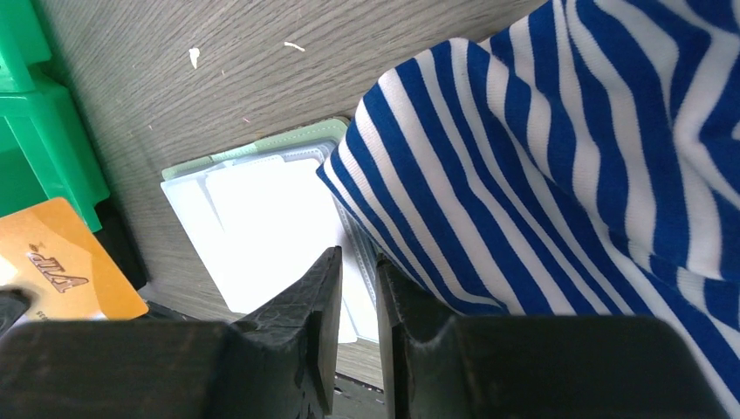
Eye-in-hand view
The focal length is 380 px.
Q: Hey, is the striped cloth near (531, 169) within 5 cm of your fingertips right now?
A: no
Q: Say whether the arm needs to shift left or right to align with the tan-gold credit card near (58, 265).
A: left
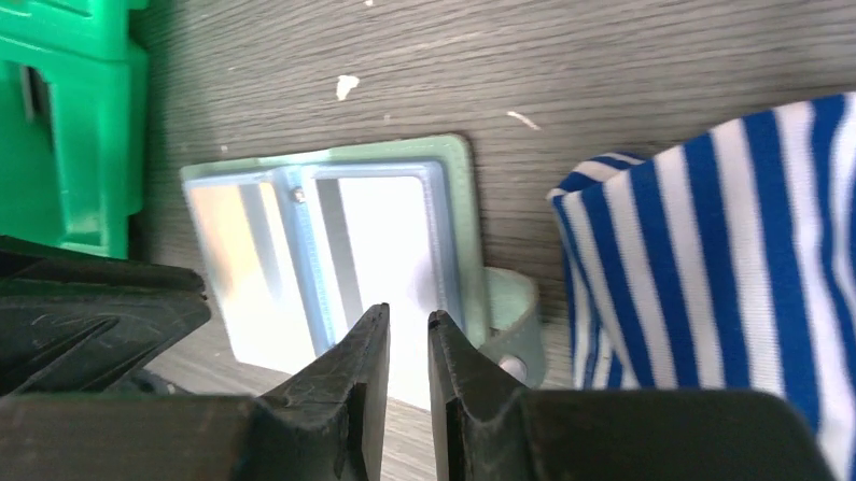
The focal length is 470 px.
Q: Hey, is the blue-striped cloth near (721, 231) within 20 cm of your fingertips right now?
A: yes
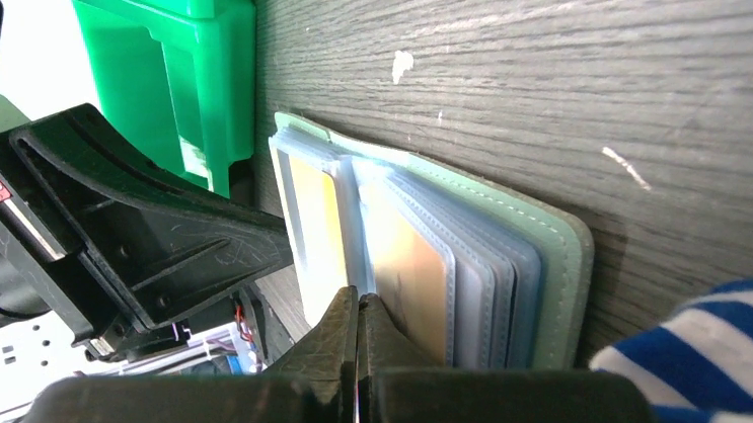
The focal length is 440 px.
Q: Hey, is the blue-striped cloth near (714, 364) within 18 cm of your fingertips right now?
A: yes
